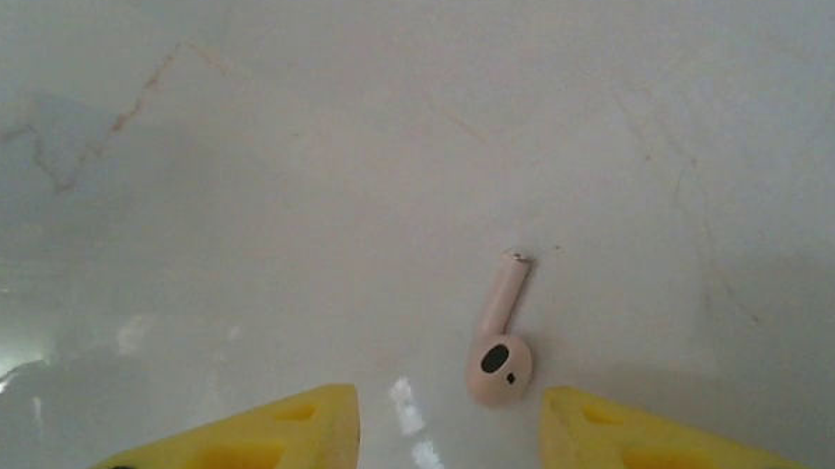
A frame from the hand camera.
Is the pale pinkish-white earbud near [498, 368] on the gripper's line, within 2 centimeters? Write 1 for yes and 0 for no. 1
